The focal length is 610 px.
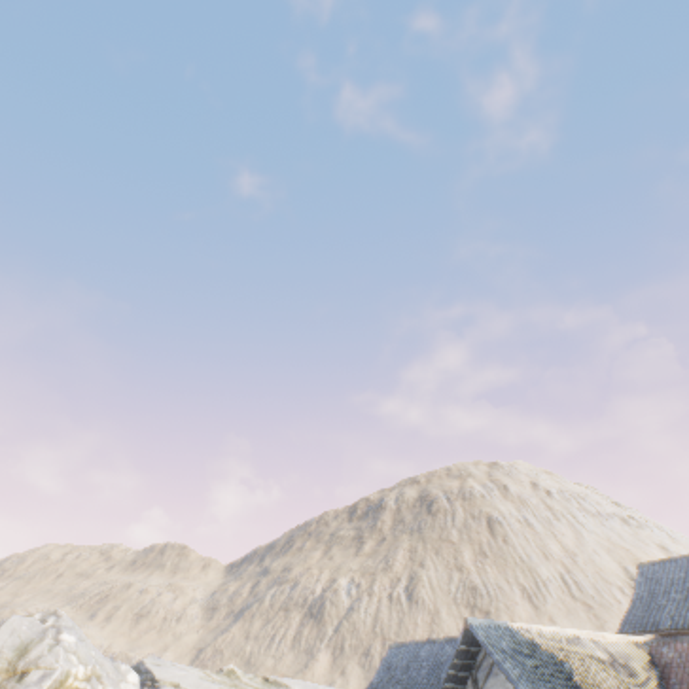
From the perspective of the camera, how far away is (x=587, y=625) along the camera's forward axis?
3017 inches

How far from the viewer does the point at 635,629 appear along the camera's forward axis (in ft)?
82.5

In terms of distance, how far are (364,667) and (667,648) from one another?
59442 millimetres

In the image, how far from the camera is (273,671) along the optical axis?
243 feet

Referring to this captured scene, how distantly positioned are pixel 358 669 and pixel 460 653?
61.8 m

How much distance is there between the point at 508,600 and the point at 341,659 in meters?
23.1

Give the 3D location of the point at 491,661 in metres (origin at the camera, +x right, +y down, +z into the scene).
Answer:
(4.08, 9.36, 18.05)

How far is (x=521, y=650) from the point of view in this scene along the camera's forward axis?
58.8 ft

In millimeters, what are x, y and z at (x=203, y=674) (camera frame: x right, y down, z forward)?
(-9191, 21145, 36319)

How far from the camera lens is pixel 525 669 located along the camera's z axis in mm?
17070

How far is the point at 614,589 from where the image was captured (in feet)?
277

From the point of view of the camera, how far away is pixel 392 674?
23.0m

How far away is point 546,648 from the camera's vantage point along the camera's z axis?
61.2ft

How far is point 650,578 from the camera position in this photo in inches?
1077

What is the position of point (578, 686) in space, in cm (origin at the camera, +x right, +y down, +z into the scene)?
(632, 966, 1763)

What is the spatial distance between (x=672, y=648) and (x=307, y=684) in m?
25.4

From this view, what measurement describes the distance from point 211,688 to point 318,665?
43959mm

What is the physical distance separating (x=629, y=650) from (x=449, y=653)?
5.66 m
